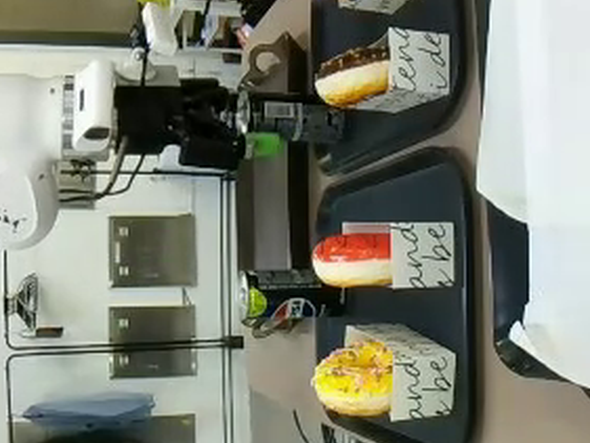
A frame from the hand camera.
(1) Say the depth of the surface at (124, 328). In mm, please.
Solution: Roughly 3196mm from the viewpoint.
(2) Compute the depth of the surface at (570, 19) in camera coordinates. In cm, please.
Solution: Maybe 43.9cm.
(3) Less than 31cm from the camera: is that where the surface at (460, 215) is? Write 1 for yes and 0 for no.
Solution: 0
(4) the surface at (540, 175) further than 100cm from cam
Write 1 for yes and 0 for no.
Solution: 0
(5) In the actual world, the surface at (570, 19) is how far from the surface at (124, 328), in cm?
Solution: I'd say 295.7cm.
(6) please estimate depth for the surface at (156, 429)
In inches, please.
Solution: The depth is 124.2in.
